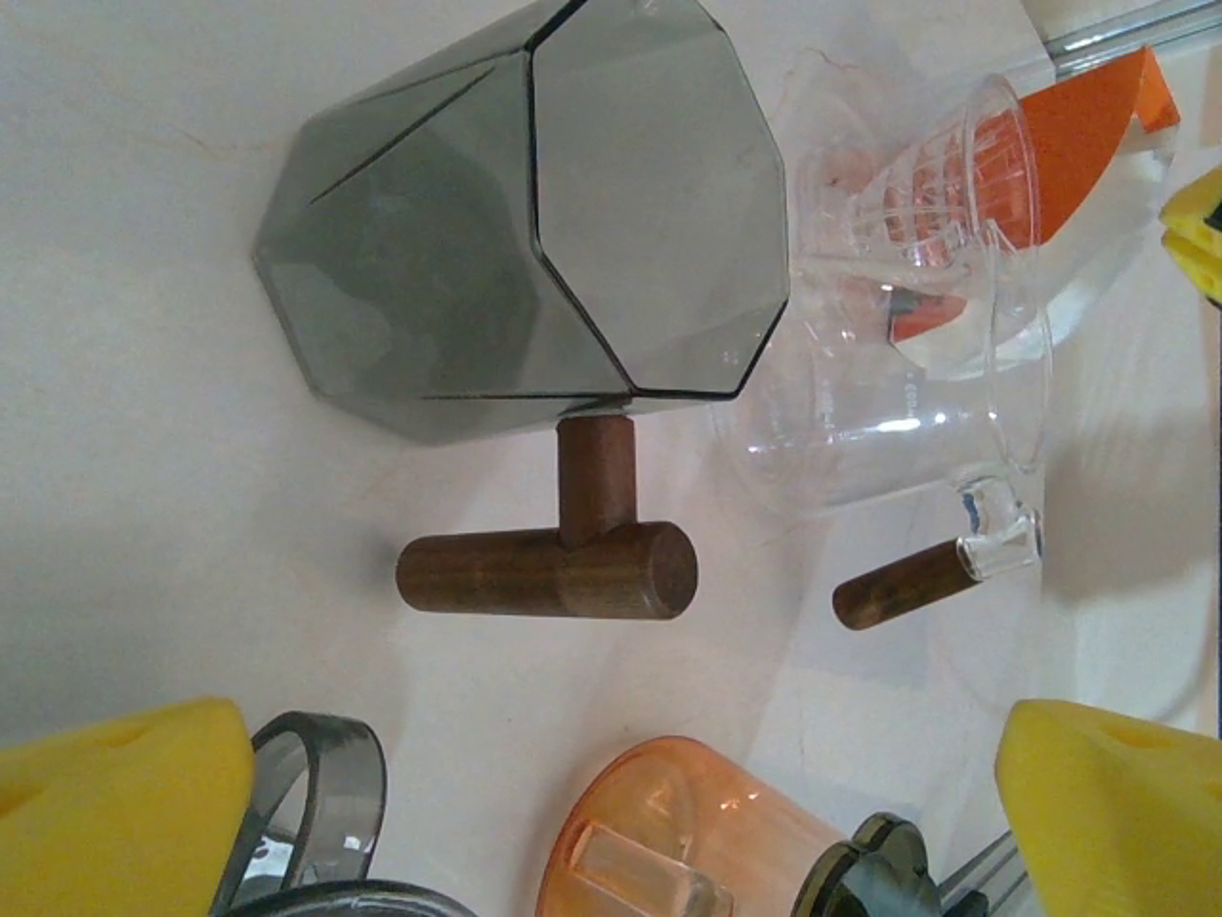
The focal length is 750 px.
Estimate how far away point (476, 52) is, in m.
0.132
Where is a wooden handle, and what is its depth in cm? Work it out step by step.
Location: (927, 577)
Endpoints: (837, 613), (963, 562)
Span in the image = sqrt((963 - 837)**2 + (613 - 562)**2) = 136 px
True span ~ 5.7 cm
Depth = focal length * true span / span in the image = 750 * 5.7 / 136 = 31.4 cm
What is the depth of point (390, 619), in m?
0.205
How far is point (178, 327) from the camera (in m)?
0.167
